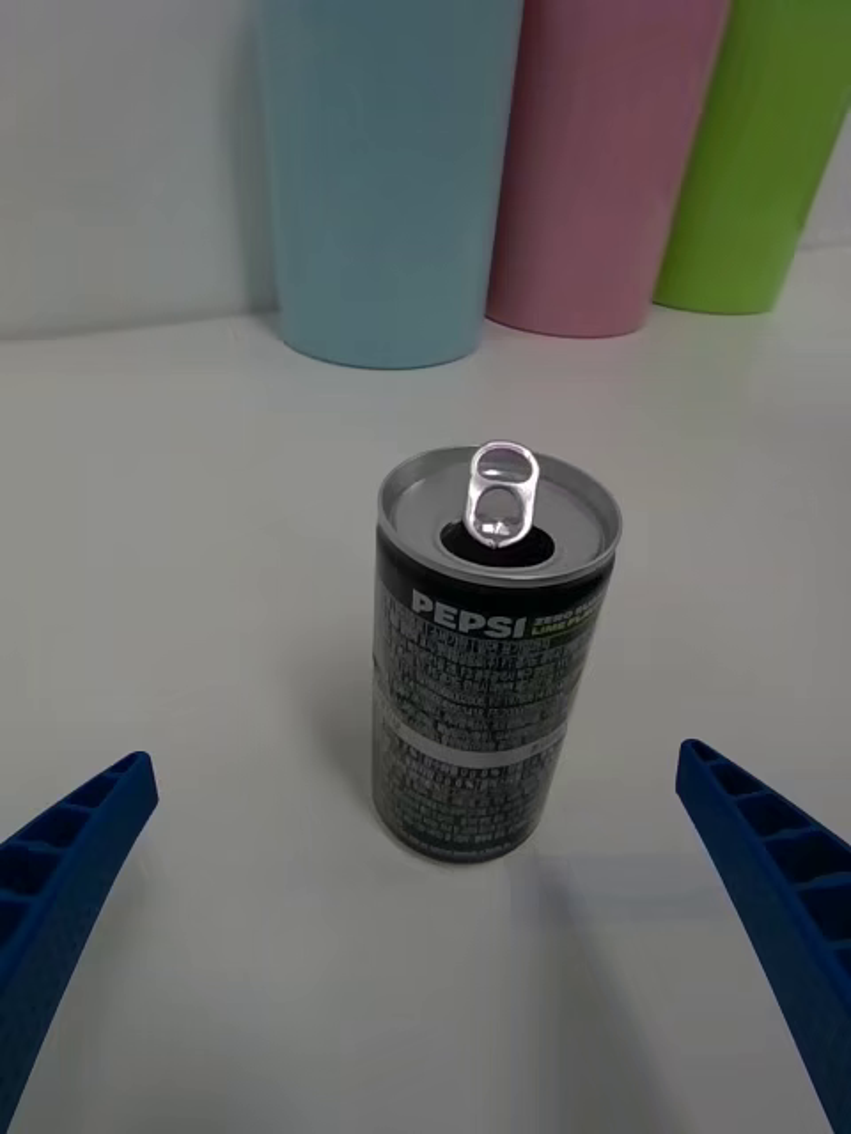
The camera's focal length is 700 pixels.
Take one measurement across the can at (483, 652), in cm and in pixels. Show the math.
Real size ≈ 4.9 cm
Edge pixels: (374, 648), (585, 656)
Size in pixels = √((585 - 374)² + (656 - 648)²) = 211 px
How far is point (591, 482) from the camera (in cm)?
15.8
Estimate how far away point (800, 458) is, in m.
0.39
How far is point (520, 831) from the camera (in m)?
0.19
